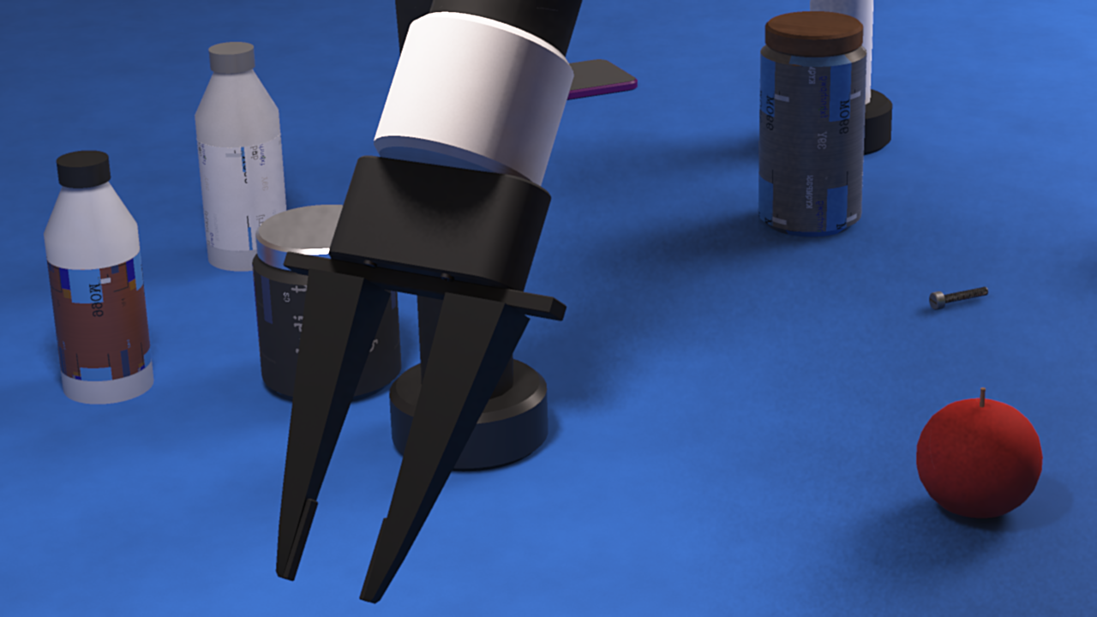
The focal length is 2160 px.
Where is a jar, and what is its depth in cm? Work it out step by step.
Location: (812, 122)
Opposite edges: (810, 236), (814, 11)
Apparent size = √((814 − 810)² + (236 − 11)²) = 225 px
Actual size ≈ 15.5 cm
Depth = focal length × actual size ÷ apparent size = 2160 × 15.5 ÷ 225 = 148.8 cm
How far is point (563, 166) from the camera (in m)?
1.654
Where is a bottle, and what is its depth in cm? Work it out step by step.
Location: (97, 285)
Opposite edges: (81, 151), (110, 403)
Apparent size = √((110 − 81)² + (403 − 151)²) = 254 px
Actual size ≈ 15.1 cm
Depth = focal length × actual size ÷ apparent size = 2160 × 15.1 ÷ 254 = 128.4 cm
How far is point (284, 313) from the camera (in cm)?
125.2
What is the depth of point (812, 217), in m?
1.493
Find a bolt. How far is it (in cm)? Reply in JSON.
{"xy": [943, 299], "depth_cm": 137.6}
